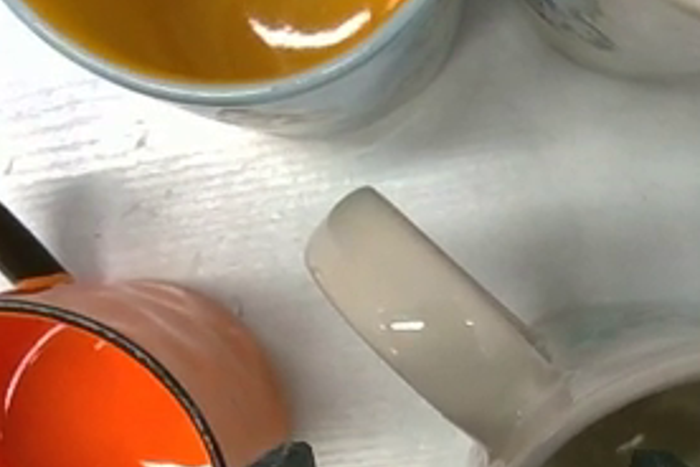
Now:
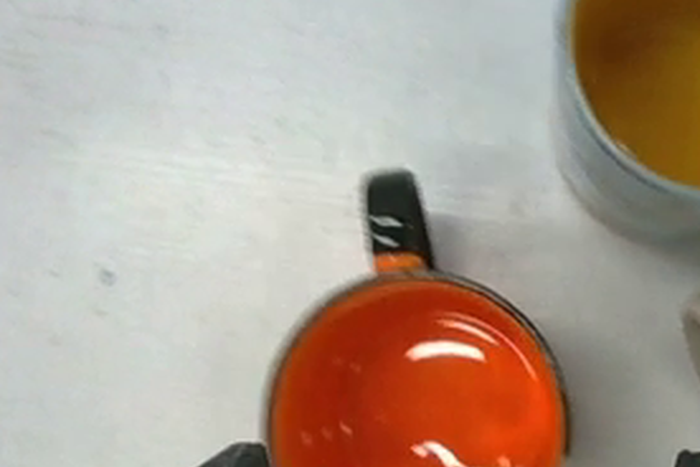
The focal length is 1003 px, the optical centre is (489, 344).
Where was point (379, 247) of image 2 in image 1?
out of view
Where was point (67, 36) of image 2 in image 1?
out of view
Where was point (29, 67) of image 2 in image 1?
out of view
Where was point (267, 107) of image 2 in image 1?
out of view
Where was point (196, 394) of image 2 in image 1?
out of view
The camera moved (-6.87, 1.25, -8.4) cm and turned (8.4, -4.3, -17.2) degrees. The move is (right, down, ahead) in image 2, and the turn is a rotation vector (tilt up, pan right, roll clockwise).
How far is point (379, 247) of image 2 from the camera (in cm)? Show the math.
Match in image 1: out of view, so can't triangulate
Depth by eye ≈ 29.3 cm
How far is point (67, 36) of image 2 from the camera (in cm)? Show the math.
Match in image 1: out of view, so can't triangulate
Depth by eye ≈ 37.2 cm
